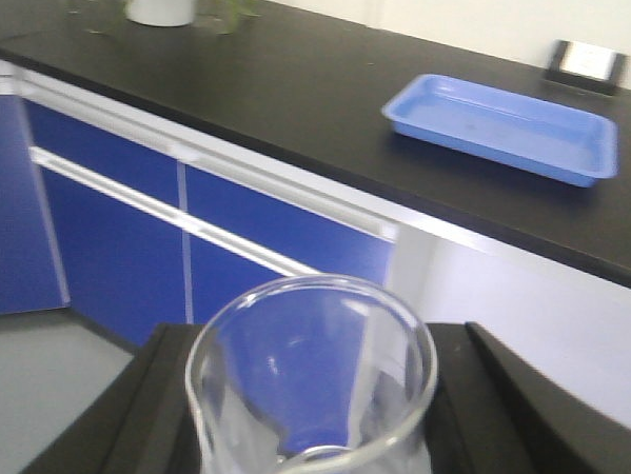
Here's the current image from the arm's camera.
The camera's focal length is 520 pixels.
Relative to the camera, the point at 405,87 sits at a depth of 98.4 centimetres.
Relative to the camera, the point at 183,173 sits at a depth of 89.8 centimetres.
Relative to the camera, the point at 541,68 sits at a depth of 119.8 centimetres.
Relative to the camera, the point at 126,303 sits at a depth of 119.3 centimetres.
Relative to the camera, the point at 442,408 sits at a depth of 9.4 centimetres.
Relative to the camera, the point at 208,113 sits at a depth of 80.8 centimetres.
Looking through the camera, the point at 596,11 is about 110.5 centimetres away.
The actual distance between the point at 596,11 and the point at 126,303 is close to 120.7 centimetres.
